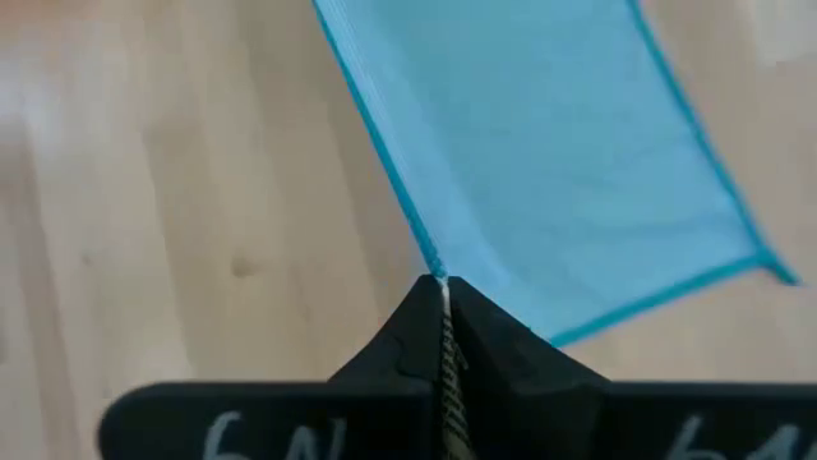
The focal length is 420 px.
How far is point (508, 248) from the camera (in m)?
0.268
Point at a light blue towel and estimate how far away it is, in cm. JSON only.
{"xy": [566, 191], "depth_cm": 26.7}
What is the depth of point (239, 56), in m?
0.309
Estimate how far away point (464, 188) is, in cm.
27.6
